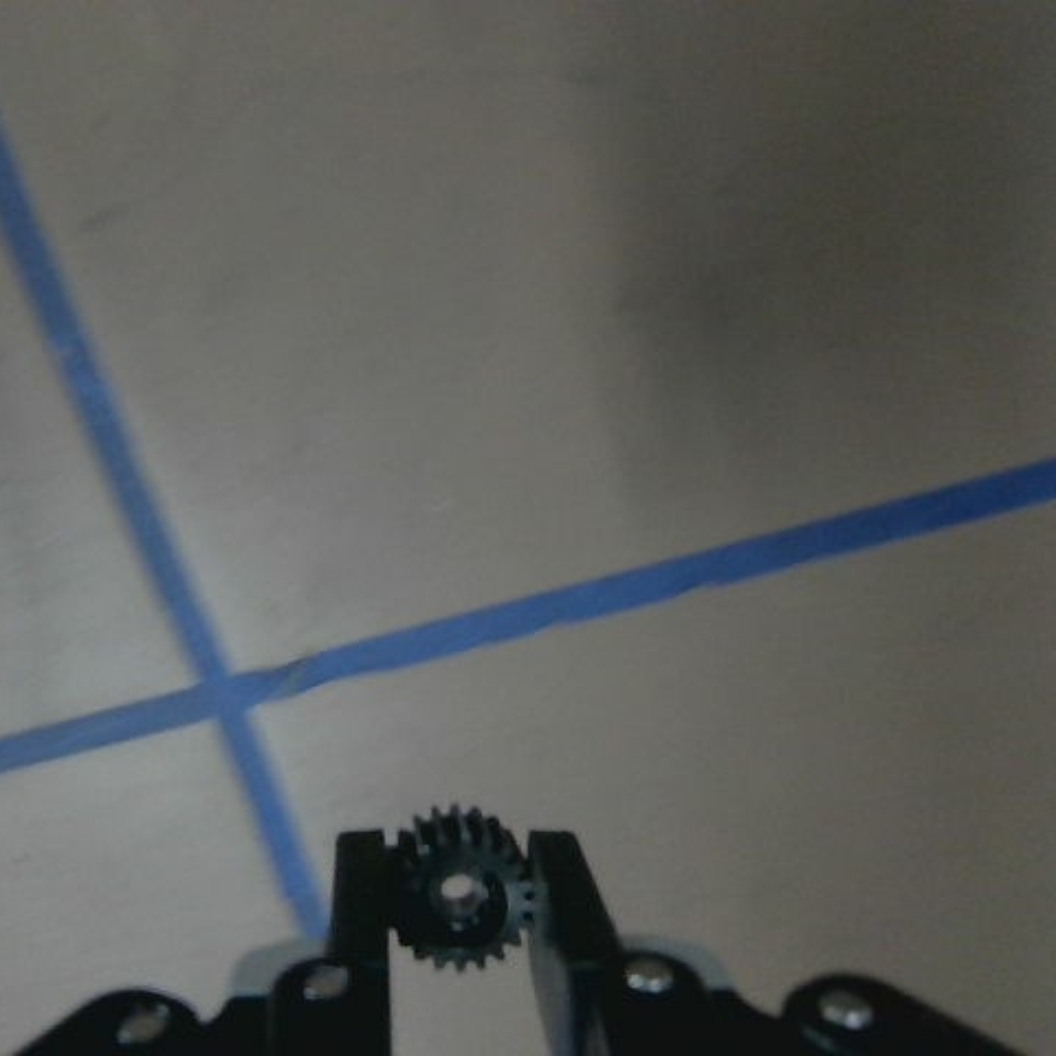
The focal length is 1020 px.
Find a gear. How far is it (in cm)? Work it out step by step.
Position in the image: (467, 896)
Edge pixels: (397, 891), (531, 883)
Size in the image = √((531 − 397)² + (891 − 883)²) = 134 px
True size ≈ 1.8 cm
Depth = focal length × true size / size in the image = 1020 × 1.8 / 134 = 13.7 cm
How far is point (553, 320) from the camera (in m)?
0.232
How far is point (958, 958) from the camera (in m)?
0.270
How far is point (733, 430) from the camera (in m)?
0.236
